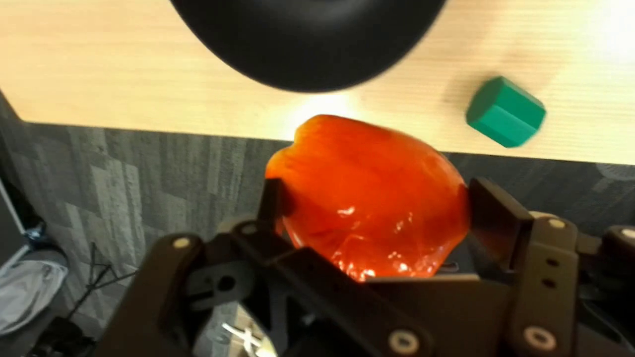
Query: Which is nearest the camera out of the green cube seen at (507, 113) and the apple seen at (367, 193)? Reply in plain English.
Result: The apple is closer.
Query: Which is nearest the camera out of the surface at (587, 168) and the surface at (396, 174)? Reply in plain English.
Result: The surface at (396, 174) is closer.
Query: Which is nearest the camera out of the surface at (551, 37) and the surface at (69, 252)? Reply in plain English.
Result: The surface at (551, 37) is closer.
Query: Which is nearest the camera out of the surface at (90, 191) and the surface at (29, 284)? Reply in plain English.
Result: The surface at (90, 191) is closer.
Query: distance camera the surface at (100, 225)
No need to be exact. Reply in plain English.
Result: Roughly 1909 mm from the viewpoint.
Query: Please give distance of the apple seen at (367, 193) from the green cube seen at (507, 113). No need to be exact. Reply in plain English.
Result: About 174 mm, straight-line.
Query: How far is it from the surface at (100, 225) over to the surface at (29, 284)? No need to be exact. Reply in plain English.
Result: The distance is about 594 mm.
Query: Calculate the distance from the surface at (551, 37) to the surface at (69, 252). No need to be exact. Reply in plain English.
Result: My estimate is 2560 mm.
